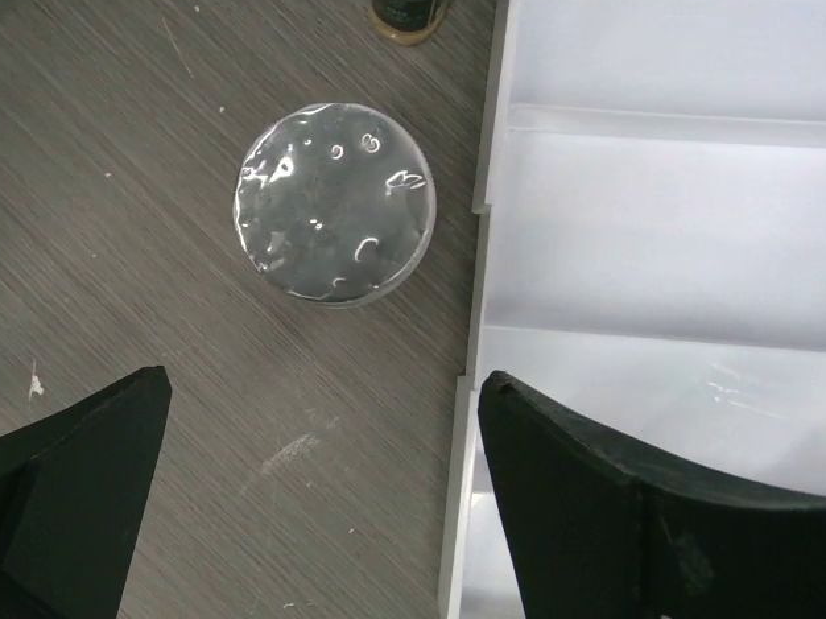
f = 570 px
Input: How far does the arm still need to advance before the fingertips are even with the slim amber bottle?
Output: 192 mm
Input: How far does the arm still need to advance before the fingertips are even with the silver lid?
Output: 40 mm
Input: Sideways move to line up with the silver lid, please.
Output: right 5 mm
